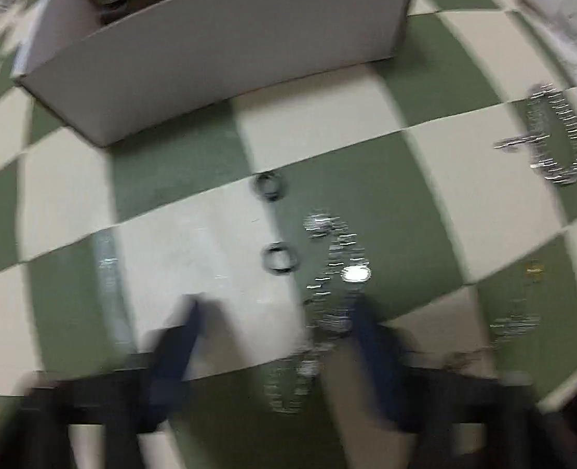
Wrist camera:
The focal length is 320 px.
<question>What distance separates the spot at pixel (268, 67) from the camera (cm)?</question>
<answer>13.9</answer>
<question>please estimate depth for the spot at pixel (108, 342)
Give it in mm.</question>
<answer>131</answer>
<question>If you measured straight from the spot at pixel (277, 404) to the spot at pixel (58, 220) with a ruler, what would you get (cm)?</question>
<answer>15.0</answer>
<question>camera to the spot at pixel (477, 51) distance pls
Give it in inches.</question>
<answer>6.1</answer>
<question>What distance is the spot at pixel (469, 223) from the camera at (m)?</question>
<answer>0.134</answer>
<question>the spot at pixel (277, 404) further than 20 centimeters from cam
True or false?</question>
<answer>false</answer>
